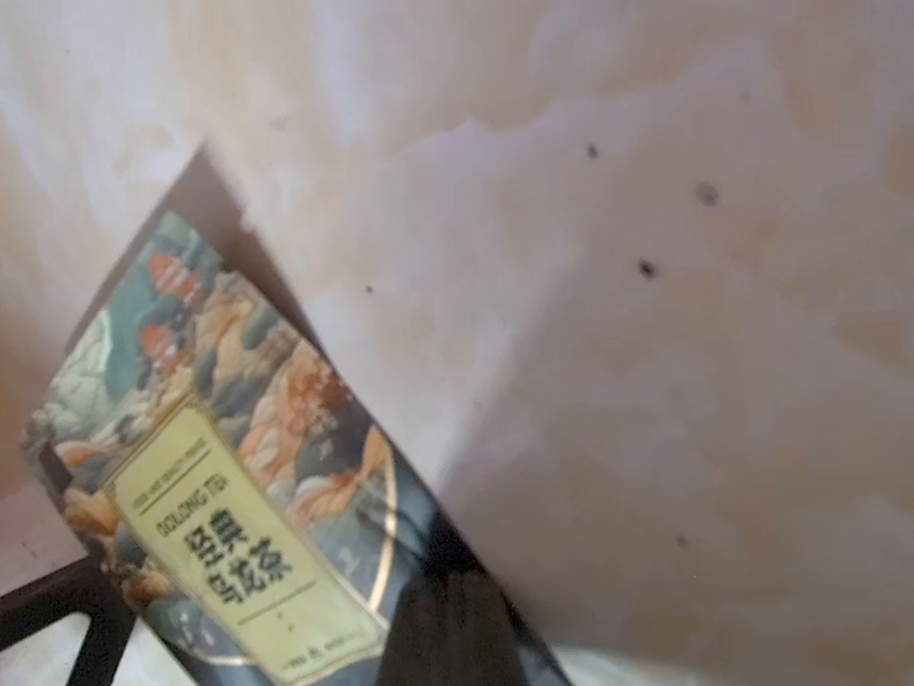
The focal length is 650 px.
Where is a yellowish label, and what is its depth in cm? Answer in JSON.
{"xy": [238, 558], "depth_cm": 11.5}
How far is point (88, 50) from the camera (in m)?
0.10
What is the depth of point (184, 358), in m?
0.11
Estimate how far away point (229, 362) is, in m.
0.10
